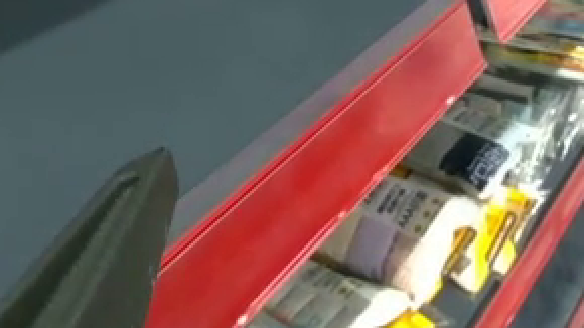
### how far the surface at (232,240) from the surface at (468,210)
20.9 in

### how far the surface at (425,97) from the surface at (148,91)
4.9 in

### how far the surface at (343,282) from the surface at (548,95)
16.3 in

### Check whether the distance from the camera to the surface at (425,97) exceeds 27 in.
nope

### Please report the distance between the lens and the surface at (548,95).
34.5 in

